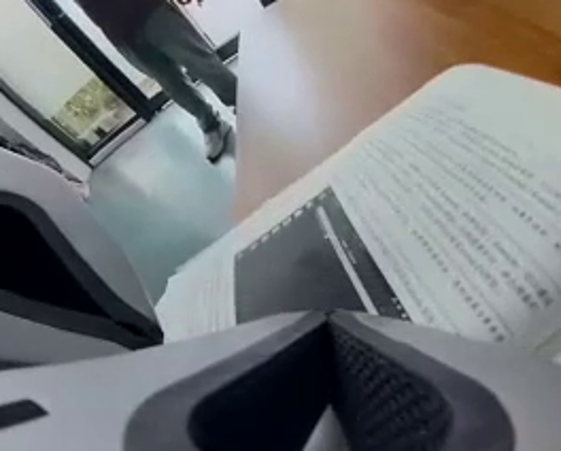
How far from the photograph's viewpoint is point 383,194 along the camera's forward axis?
185 millimetres

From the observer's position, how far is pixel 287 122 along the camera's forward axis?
28.7 centimetres

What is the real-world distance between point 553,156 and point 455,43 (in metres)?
0.148

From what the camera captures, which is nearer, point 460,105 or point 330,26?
point 460,105

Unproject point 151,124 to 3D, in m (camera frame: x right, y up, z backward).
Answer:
(-1.264, 0.929, -2.938)

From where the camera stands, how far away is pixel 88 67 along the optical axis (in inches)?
97.06

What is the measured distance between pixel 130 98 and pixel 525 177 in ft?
10.741

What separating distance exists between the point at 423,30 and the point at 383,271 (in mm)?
235

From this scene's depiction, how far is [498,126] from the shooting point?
15.6 cm

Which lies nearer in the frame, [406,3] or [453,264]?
[453,264]

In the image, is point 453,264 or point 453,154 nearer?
point 453,264

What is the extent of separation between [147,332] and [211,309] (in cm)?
11.1

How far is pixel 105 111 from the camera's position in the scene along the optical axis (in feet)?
9.497

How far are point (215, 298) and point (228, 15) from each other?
284.8 cm

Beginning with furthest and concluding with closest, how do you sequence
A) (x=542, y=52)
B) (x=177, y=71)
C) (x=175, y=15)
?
1. (x=177, y=71)
2. (x=175, y=15)
3. (x=542, y=52)

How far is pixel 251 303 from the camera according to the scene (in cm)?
20.3

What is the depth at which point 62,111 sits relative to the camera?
281.9 centimetres

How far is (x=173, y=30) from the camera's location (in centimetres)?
134.3

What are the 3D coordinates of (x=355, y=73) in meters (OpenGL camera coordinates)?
(0.068, 0.140, -0.268)

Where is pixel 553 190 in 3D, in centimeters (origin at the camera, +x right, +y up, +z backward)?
(12.9, 1.1, -12.0)

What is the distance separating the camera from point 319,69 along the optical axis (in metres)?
0.308

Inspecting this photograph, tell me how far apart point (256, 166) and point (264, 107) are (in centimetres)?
8.9

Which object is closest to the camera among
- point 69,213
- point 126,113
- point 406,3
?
point 69,213
